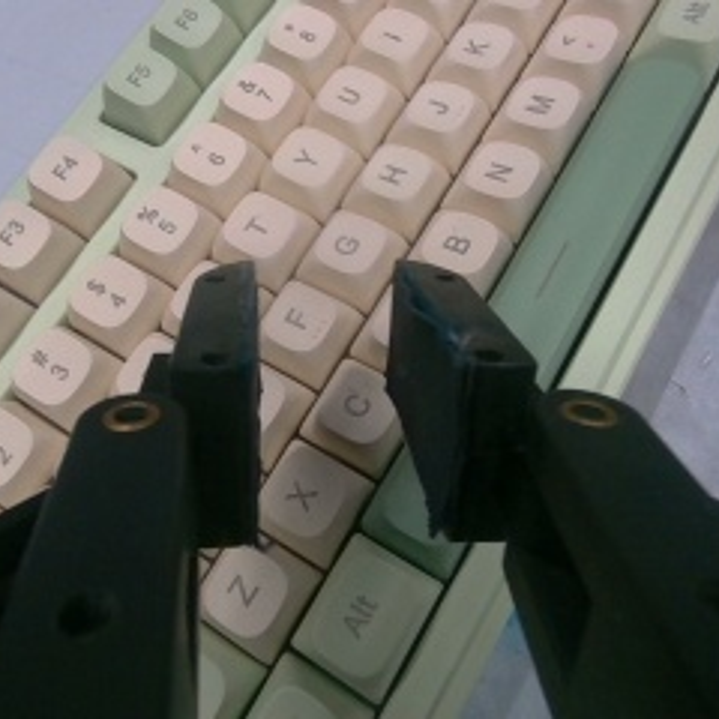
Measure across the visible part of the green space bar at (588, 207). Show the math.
Actual size: about 1.7 cm
Endpoints: (554, 189), (633, 232)
Size in pixels = sqrt((633 - 554)^2 + (232 - 189)^2) = 90 px
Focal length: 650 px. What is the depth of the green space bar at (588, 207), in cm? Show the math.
Depth = focal length * actual size / size in pixels = 650 * 1.7 / 90 = 12.3 cm
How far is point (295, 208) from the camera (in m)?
0.138
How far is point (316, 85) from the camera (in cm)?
14.9
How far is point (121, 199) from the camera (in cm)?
15.0
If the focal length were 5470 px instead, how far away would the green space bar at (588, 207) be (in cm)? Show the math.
Depth = focal length * actual size / size in pixels = 5470 * 1.7 / 90 = 103.3 cm
